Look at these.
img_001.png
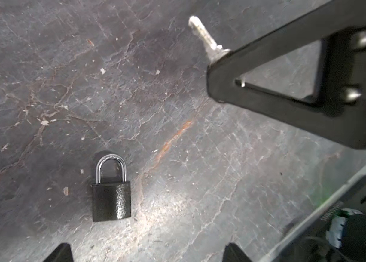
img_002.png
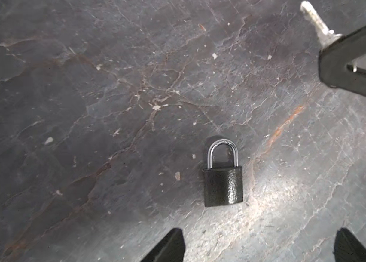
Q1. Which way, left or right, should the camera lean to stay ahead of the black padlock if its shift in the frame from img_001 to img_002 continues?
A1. right

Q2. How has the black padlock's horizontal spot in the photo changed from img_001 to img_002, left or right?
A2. right

